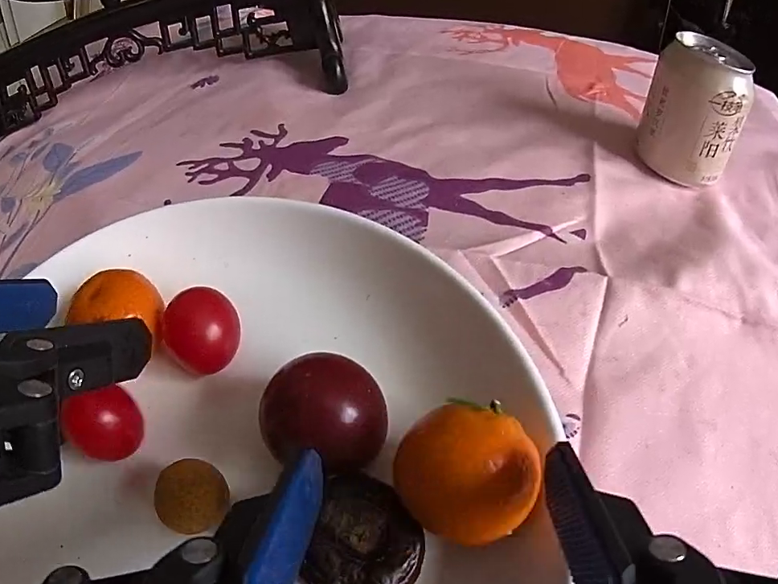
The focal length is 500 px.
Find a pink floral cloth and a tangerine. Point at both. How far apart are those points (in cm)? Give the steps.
Pink floral cloth: at (730, 353), depth ≈ 19.4 cm
Tangerine: at (467, 466), depth ≈ 12.4 cm
Difference in the image plane ≈ 12.6 cm
Depth difference = 19.4 - 12.4 = 7.0 cm
Distance = √(difference in the image plane² + depth difference²) = √(12.6² + 7.0²) = 14.4 cm
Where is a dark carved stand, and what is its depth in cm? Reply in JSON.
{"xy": [275, 9], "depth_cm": 33.9}
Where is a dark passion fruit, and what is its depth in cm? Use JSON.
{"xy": [364, 557], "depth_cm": 12.4}
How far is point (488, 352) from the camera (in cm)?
16.3
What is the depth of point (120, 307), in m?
0.157
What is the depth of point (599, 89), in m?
0.358
